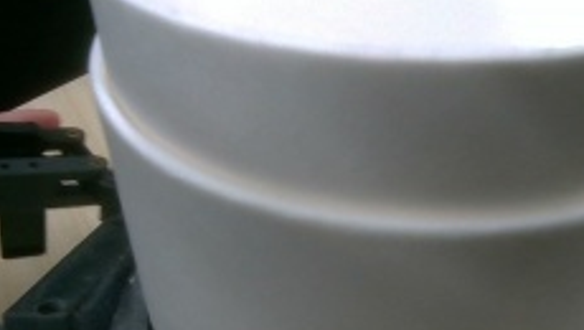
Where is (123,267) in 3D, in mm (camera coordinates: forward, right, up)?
(77, -23, -14)

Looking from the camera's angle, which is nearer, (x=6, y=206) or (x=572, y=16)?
(x=572, y=16)

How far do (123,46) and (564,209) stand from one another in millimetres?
37

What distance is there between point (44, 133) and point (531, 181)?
0.231 meters

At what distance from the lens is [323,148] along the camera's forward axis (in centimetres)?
4.0

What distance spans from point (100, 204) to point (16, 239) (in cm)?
3.9

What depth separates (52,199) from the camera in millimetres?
228

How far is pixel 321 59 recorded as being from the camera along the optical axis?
3.6 centimetres

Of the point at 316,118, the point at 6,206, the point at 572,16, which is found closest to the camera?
the point at 316,118

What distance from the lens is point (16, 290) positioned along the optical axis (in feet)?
0.959

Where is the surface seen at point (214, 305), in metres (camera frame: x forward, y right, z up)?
(0.053, -0.007, -0.014)

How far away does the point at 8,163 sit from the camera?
22.2cm

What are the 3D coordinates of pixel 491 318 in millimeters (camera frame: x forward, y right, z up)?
(45, 17, -13)

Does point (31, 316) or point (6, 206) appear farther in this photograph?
point (6, 206)

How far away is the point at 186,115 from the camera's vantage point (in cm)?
4.4

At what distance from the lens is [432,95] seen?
3.6cm

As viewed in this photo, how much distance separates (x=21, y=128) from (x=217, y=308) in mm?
208

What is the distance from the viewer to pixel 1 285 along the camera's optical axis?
29.6cm

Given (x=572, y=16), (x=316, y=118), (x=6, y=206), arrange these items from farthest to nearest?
(x=6, y=206)
(x=572, y=16)
(x=316, y=118)

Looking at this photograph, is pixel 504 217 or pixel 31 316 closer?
pixel 504 217

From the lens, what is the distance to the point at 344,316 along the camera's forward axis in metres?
0.046

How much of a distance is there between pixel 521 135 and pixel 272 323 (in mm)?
27
